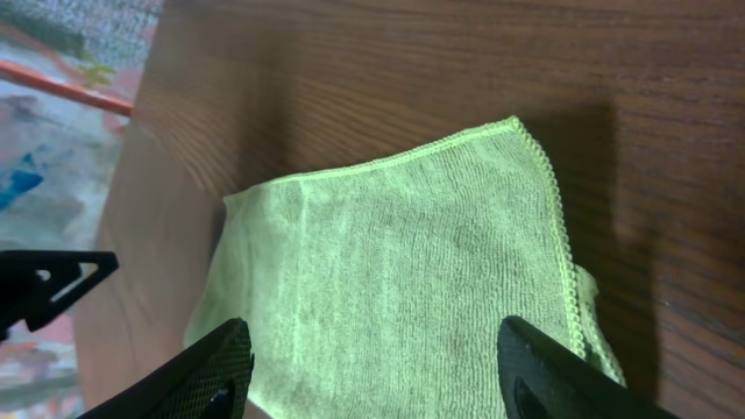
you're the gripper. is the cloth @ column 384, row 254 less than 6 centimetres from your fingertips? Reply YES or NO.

NO

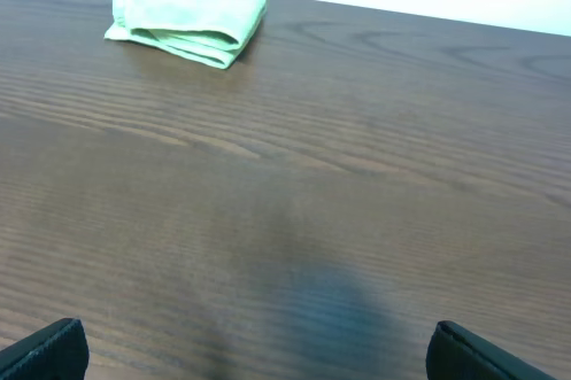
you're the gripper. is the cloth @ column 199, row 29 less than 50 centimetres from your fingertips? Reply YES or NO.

YES

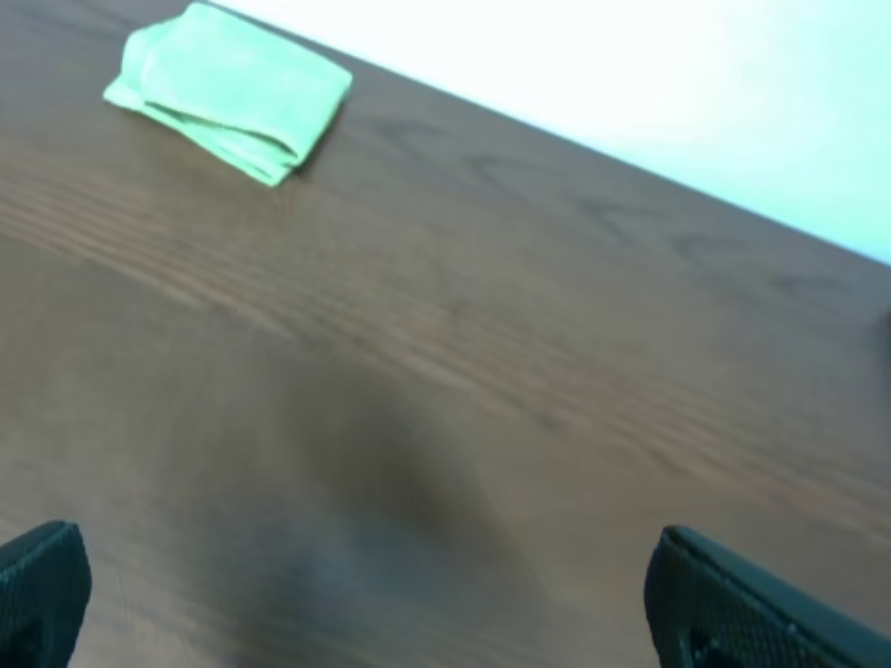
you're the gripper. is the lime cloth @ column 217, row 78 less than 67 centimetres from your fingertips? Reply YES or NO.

YES

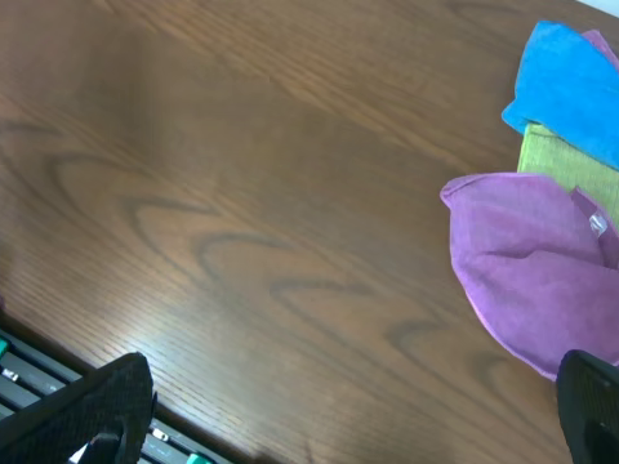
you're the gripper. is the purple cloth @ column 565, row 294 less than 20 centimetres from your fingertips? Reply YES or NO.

NO

